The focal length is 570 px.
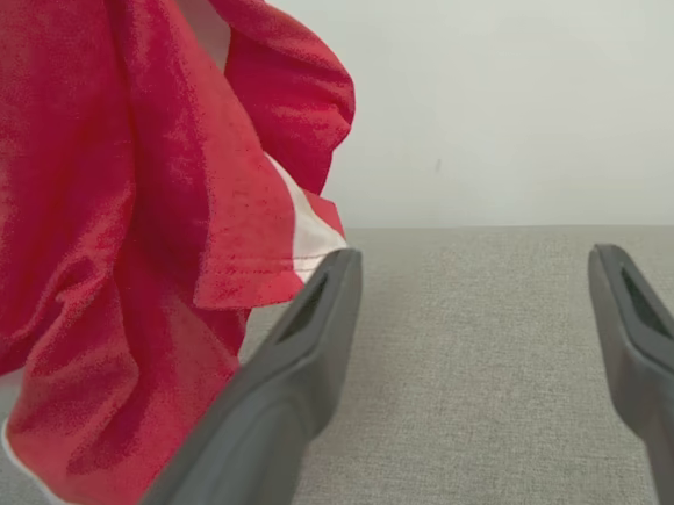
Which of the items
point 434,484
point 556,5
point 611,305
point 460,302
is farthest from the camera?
point 556,5

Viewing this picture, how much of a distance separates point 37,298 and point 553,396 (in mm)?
217

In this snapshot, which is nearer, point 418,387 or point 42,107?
point 42,107

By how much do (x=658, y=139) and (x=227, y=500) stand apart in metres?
0.600

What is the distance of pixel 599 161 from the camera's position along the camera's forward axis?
0.573 m

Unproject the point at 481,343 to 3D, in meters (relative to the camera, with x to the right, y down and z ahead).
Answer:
(0.082, 0.052, 0.323)

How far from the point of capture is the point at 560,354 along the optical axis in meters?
0.297

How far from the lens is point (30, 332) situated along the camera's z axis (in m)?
0.207

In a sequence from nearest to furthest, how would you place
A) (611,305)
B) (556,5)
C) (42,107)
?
(611,305), (42,107), (556,5)

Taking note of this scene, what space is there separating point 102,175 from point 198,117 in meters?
0.034

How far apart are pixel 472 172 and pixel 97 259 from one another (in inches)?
19.42

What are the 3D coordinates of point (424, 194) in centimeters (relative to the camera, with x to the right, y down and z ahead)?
(10.2, -7.0, 67.0)

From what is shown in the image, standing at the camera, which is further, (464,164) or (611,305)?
(464,164)

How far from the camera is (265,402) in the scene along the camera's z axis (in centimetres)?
8.5

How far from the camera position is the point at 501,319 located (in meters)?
0.337

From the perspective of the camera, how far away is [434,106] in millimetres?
618

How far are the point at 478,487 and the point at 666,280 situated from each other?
0.202m

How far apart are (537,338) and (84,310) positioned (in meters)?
0.221

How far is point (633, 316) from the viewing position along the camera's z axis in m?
0.082

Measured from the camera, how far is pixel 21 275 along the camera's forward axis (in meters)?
0.203

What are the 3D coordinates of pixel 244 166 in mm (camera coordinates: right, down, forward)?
(-28, -28, 200)

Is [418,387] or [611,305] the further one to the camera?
[418,387]

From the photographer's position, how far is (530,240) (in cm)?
43.1
